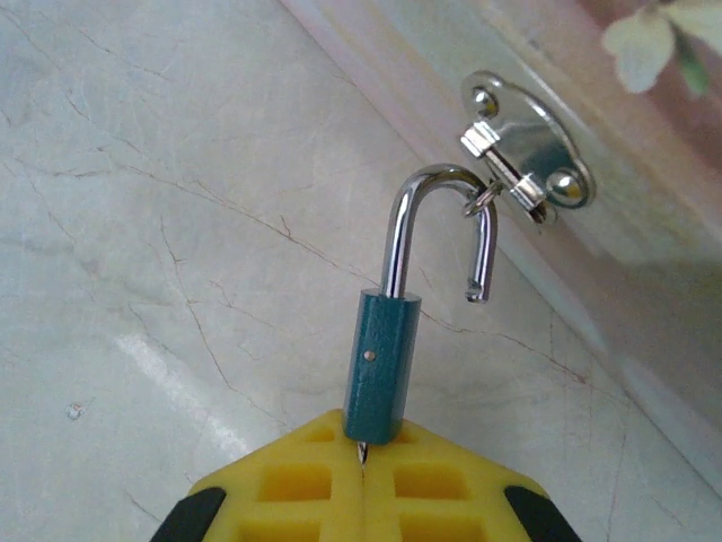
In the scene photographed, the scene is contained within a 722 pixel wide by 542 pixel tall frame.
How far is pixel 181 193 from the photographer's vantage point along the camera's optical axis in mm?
148

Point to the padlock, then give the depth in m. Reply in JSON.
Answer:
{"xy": [382, 366], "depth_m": 0.073}

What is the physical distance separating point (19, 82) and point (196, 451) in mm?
146

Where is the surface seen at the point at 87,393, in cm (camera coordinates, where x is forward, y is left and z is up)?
(14.7, 9.0, -4.0)

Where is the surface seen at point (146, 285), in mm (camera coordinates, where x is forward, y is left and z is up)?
(147, 70, -4)

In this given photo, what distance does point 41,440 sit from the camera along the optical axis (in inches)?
5.83

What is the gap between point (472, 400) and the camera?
0.425 ft

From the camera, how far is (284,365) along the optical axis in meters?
0.138

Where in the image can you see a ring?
[484, 203]

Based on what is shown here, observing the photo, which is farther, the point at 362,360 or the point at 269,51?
the point at 269,51

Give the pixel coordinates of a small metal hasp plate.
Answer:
[525, 158]

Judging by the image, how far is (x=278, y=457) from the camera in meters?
0.073

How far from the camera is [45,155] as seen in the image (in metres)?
0.157

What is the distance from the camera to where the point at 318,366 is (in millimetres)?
137

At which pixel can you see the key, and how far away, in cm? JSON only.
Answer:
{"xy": [361, 455], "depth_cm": 7.4}

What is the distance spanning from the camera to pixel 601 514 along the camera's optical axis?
4.81 inches

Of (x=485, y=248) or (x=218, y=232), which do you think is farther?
(x=218, y=232)

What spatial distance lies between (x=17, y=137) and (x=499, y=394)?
18.7 cm

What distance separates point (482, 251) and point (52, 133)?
0.158m

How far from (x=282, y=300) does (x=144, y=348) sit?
0.162 feet

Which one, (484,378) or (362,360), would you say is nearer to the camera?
(362,360)
